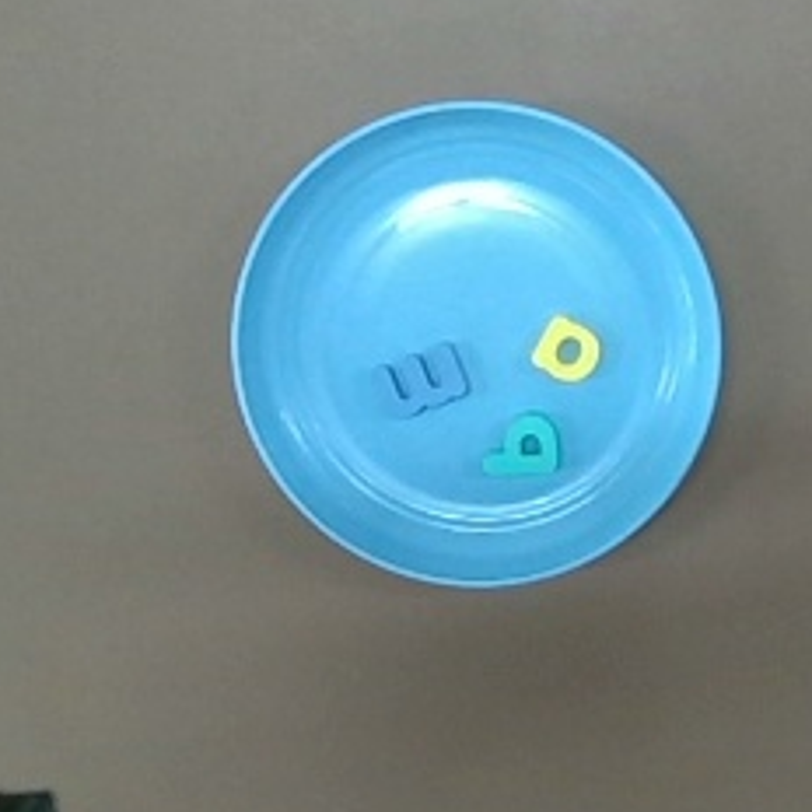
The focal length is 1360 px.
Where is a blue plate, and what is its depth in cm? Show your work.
Pixel: (481, 344)
Edge pixels: (232, 344), (719, 344)
Span in the image = 719 - 232 = 487 px
Physical span ≈ 19.7 cm
Depth = focal length × physical span / span in the image = 1360 × 19.7 / 487 = 55.0 cm
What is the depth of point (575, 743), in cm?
58.7
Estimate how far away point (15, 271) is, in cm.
57.5
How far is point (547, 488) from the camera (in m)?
0.567
